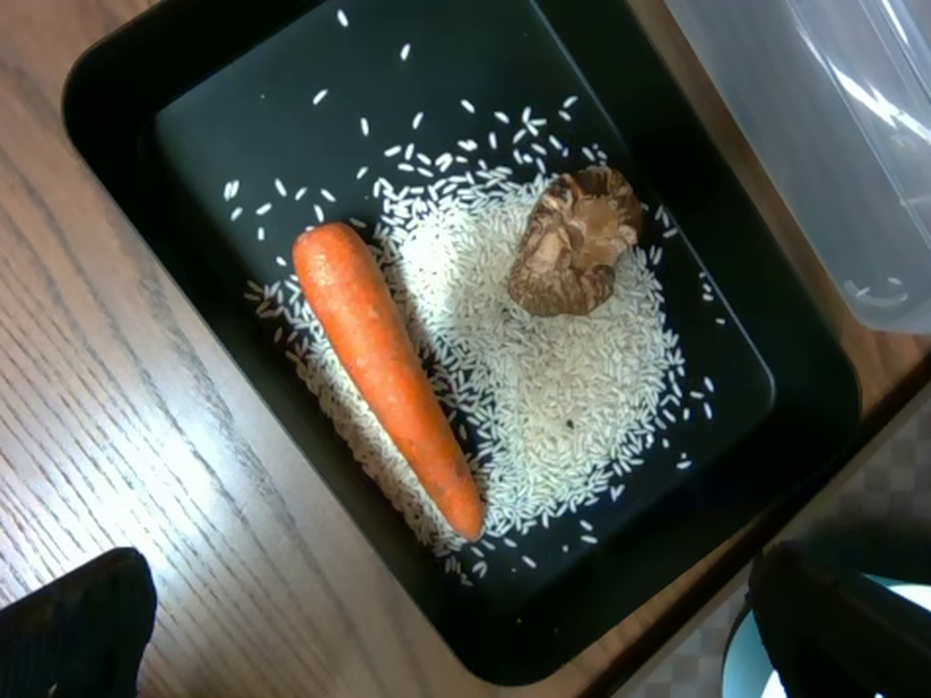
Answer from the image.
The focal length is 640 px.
Depth estimate for the carrot @ (336, 265), please.
Answer:
~8.9 inches
In gripper coordinates, how is the black tray @ (191, 116) offset from the fingertips?
Answer:
left 4.0 inches, then up 1.8 inches, then forward 7.5 inches
is the carrot @ (336, 265) left of the jaws
Reply YES or NO.
Answer:
YES
